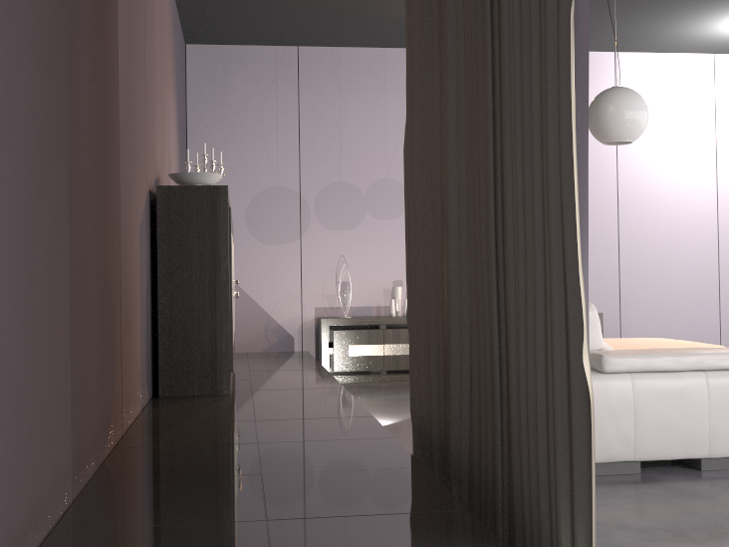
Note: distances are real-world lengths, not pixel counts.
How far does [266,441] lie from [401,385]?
4.26 m

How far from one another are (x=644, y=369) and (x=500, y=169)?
71.0 inches

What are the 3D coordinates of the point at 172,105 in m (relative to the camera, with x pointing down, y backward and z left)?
(-1.19, -6.20, 1.35)

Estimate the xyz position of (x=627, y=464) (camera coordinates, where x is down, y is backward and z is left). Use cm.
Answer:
(84, -392, -116)

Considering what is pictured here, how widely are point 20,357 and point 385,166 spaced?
641 cm

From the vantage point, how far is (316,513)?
2180 millimetres

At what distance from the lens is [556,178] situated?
1.97 metres

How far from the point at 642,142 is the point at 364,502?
691 cm

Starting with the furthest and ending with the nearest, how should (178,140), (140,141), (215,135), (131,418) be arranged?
1. (215,135)
2. (178,140)
3. (140,141)
4. (131,418)

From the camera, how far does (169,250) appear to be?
177 inches

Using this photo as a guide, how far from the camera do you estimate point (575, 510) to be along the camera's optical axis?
1863mm

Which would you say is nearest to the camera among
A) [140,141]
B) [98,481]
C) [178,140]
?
[98,481]

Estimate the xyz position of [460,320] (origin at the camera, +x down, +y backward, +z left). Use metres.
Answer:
(0.15, -2.92, -0.32)

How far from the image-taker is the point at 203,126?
308 inches

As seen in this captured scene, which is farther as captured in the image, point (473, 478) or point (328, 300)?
point (328, 300)

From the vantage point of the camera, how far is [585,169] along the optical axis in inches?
89.3

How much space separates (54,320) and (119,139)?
1.38m

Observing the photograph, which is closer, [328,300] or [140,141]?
[140,141]

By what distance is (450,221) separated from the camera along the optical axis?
9.65 ft

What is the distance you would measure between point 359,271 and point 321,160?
3.47 ft

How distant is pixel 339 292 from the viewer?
7679 millimetres

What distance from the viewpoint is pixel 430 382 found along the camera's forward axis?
3.26 m
